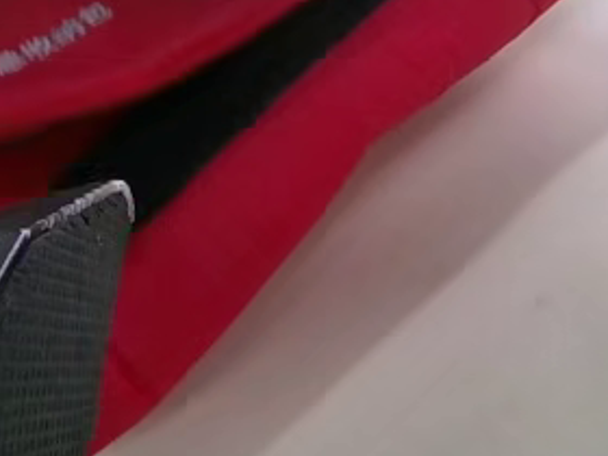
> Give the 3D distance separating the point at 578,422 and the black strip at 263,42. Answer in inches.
4 inches
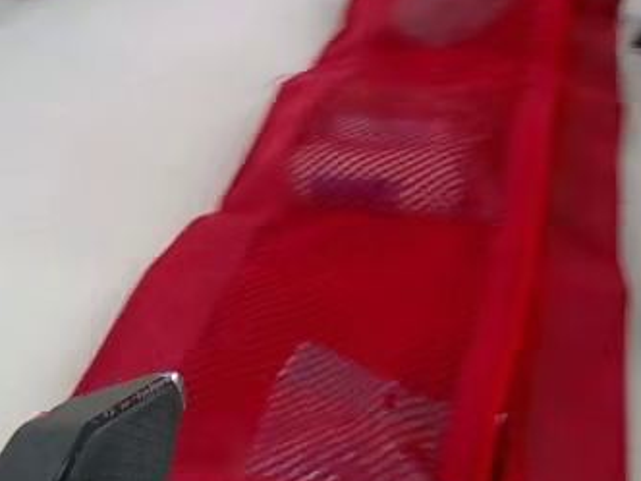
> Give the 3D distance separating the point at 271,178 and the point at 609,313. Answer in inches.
6 inches
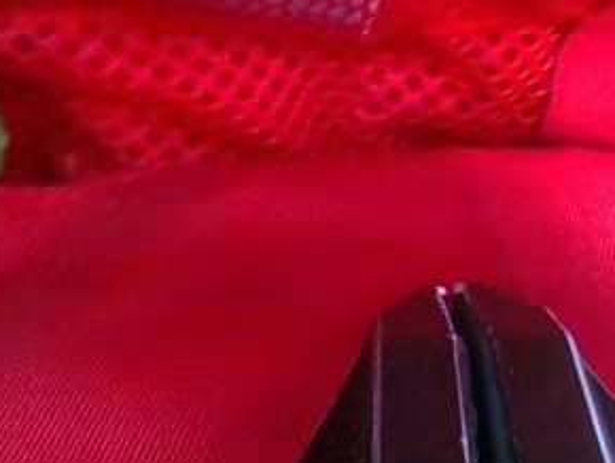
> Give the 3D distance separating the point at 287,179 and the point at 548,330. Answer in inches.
2 inches
